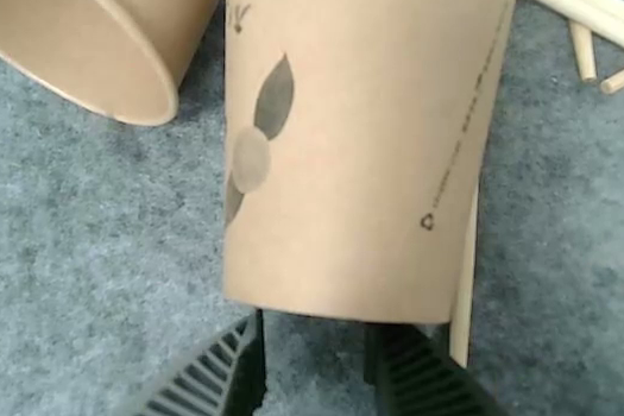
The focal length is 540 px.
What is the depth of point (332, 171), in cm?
8.9
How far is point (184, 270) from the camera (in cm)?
13.9
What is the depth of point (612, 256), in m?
0.126
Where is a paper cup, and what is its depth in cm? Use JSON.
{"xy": [364, 52], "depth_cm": 8.6}
